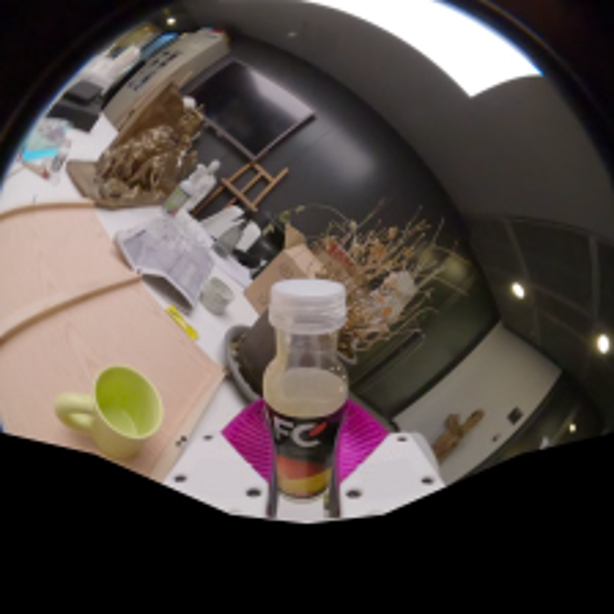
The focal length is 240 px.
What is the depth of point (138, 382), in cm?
19.3
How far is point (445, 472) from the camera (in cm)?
231.1
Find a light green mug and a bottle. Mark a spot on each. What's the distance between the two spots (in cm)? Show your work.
Light green mug: pixel (124, 409), depth ≈ 19.7 cm
Bottle: pixel (305, 382), depth ≈ 10.2 cm
Difference across the image ≈ 23.4 cm
Depth difference = 19.7 - 10.2 = 9.5 cm
Distance = √(difference across the image² + depth difference²) = √(23.4² + 9.5²) = 25.3 cm
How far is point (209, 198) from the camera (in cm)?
223.4
